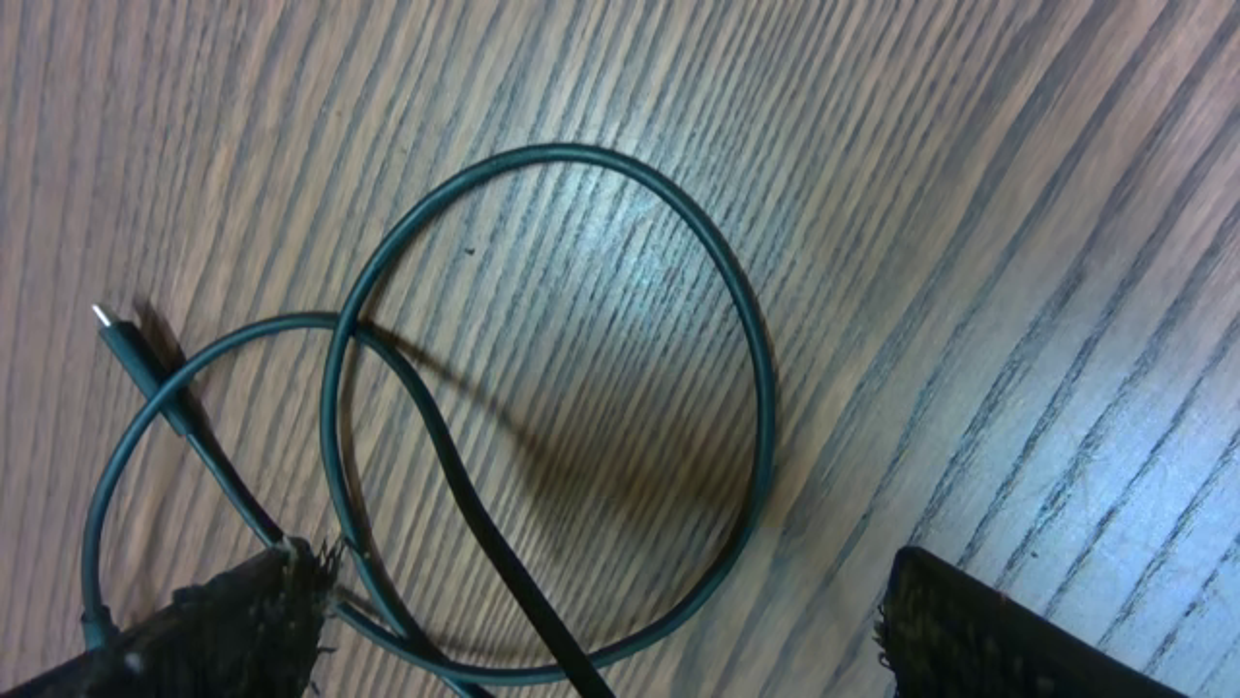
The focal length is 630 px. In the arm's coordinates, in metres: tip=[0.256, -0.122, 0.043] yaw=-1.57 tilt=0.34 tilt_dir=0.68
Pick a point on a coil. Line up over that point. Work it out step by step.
Coil: at (746, 369)
Going straight down, the gripper lands at: (663, 460)
Offset right in the image ≈ 0.018 m
Offset up in the image ≈ 0.023 m
Image right, in the arm's axes = (cos(yaw), sin(yaw)) = (cos(-1.57), sin(-1.57)) = (0.001, -1.000)
Image up, in the arm's axes = (-sin(yaw), cos(yaw)) = (1.000, 0.001)
Move = offset right * image right + offset up * image up = 0.018 * (0.001, -1.000) + 0.023 * (1.000, 0.001) = (0.023, -0.018) m
Goal = tip + move = (0.256, -0.122) + (0.023, -0.018) = (0.279, -0.140) m
Length of the move = sqrt(0.023^2 + (-0.018)^2) = 0.029 m
Already lined up (within 0.02 m)? 0.029 >= 0.02, so no
